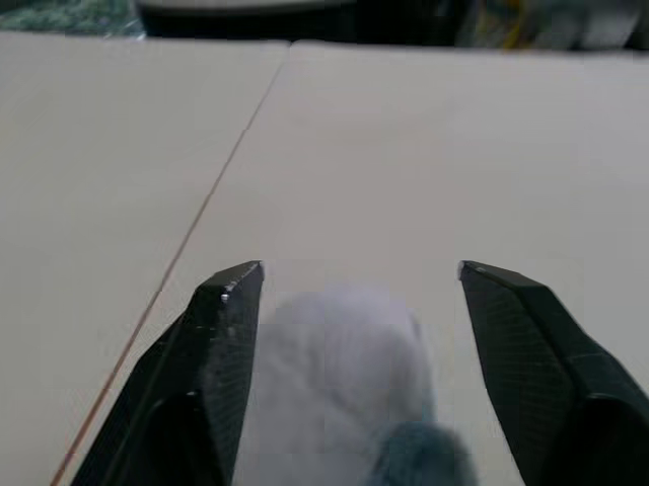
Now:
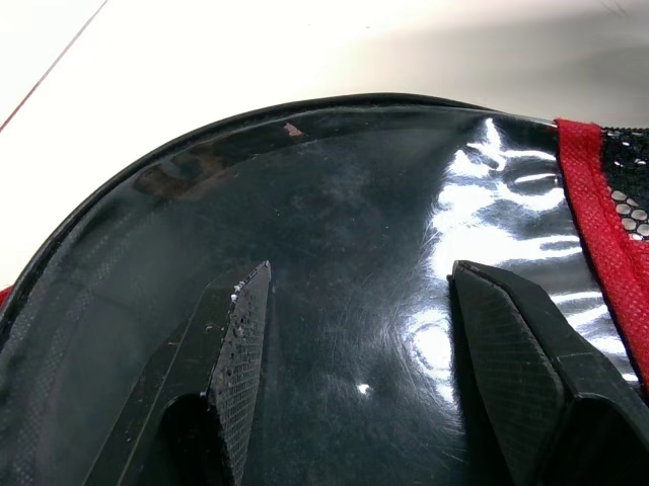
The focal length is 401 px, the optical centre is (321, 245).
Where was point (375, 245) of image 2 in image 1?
out of view
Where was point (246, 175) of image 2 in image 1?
out of view
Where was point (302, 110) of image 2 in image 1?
out of view
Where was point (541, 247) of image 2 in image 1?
out of view
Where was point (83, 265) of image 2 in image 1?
out of view
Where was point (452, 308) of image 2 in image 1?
moved
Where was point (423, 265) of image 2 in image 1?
out of view
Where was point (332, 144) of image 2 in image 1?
out of view
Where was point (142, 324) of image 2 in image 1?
out of view
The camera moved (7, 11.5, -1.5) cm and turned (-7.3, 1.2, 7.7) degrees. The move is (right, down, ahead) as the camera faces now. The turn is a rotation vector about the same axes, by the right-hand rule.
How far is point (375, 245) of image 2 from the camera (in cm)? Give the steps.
Match in image 1: out of view, so can't triangulate
Depth by eye ~ 11.5 cm
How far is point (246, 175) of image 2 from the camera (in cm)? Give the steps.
Match in image 1: out of view, so can't triangulate
Depth by eye ~ 13.8 cm
